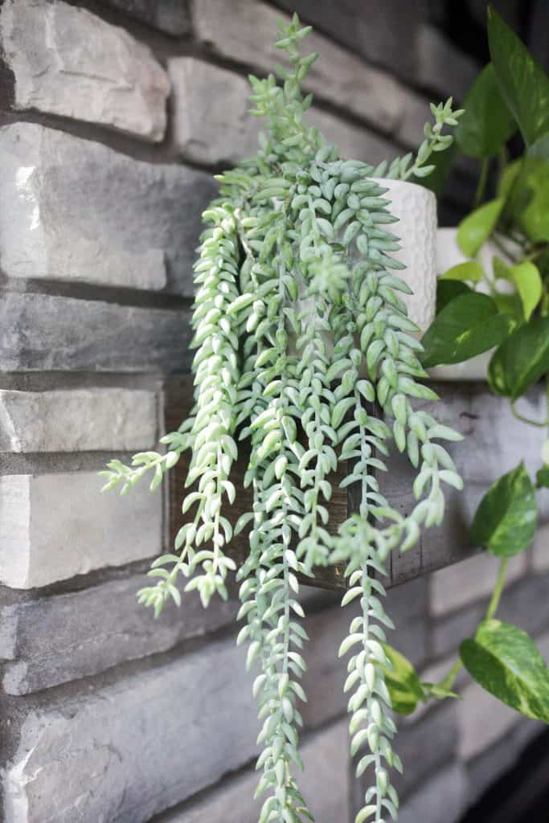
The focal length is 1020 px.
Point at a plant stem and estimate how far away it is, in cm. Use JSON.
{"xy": [497, 589], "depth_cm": 90.4}
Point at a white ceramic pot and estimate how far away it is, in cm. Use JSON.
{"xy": [412, 247], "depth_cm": 75.3}
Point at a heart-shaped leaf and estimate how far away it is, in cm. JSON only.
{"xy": [507, 515], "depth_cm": 83.5}
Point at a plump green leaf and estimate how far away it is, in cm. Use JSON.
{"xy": [484, 117], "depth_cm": 92.8}
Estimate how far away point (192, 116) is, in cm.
87.2
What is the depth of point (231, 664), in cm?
88.8
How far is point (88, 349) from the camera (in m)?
0.801
